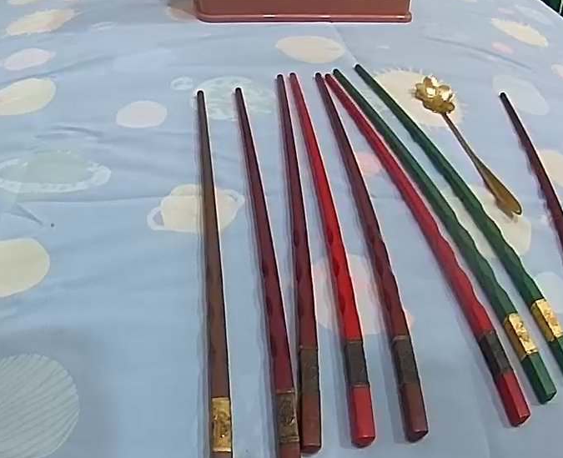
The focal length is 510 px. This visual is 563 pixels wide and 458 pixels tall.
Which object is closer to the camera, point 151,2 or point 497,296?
point 497,296

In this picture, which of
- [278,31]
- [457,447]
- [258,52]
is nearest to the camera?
[457,447]

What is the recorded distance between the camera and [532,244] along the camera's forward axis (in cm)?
24.9

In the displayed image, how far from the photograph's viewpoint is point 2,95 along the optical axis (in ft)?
1.015

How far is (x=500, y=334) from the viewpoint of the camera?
0.206 meters

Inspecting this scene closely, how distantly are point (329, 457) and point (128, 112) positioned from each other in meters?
0.224

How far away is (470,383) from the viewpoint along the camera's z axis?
0.618 feet

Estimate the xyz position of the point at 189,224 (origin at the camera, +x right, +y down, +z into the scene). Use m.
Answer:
(-0.041, -0.002, 0.231)

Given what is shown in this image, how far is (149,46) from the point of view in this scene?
0.358 metres

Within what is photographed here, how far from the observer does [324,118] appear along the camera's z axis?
301 mm

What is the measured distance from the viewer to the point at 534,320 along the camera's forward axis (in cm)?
21.3

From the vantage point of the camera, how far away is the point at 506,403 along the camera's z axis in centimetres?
18.2

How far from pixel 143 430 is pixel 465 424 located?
0.394ft

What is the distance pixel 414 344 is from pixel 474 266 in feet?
0.184

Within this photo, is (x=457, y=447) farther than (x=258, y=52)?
No

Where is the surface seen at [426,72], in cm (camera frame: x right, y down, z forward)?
(11.0, -11.5, 35.5)

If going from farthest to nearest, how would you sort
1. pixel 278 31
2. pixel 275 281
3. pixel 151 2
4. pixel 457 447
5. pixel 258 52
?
1. pixel 151 2
2. pixel 278 31
3. pixel 258 52
4. pixel 275 281
5. pixel 457 447

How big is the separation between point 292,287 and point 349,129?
0.122 meters

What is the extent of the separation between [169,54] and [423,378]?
10.80 inches

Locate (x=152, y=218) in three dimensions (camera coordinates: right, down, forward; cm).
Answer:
(-5.9, -0.6, 23.3)

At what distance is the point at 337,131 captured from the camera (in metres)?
0.289

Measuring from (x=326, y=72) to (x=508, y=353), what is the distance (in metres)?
0.218

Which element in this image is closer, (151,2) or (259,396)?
(259,396)
